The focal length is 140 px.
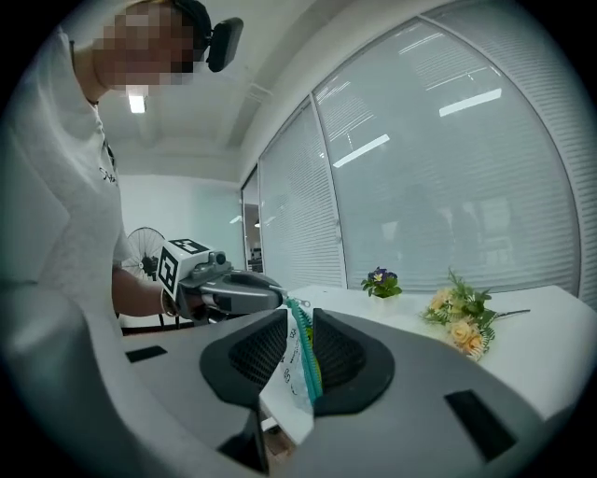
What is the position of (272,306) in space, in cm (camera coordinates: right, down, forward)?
(-3.2, 7.9, 15.8)

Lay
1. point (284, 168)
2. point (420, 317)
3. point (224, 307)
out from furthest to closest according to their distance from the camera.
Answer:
point (284, 168), point (420, 317), point (224, 307)

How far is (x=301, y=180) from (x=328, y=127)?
0.426 metres

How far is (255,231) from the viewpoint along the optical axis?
2382mm

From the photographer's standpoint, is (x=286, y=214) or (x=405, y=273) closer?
(x=405, y=273)

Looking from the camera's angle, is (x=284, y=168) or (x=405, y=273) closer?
(x=405, y=273)

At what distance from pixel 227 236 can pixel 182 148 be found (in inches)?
74.31

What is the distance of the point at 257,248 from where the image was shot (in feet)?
7.675

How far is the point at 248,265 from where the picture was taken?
2.366 m

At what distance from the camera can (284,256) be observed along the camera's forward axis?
123.8 cm

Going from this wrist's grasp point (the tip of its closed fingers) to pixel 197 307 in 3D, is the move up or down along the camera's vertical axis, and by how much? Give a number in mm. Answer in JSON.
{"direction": "down", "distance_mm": 40}

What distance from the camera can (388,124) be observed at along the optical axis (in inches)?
19.45

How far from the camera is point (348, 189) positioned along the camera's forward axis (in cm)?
71.4

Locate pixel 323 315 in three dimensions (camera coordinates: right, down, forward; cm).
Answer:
(1.7, 5.3, 9.2)

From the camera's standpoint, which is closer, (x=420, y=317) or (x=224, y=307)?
(x=224, y=307)

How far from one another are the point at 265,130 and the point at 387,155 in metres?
1.724

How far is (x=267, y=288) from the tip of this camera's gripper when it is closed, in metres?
0.072

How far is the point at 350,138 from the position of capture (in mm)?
671

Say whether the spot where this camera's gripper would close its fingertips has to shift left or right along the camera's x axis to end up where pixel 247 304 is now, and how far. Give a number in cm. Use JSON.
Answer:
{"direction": "left", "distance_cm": 5.5}

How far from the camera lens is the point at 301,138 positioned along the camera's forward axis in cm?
102.1

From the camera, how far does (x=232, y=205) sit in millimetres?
2355

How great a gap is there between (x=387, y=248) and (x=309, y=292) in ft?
1.503

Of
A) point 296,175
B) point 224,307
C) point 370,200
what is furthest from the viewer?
point 296,175

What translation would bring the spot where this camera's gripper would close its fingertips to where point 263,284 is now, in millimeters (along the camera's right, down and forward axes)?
(-44, 9, 84)

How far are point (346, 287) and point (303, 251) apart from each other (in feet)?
1.361

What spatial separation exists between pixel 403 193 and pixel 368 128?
0.403 meters

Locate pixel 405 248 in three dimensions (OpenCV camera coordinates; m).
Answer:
(0.439, 0.035, 0.506)
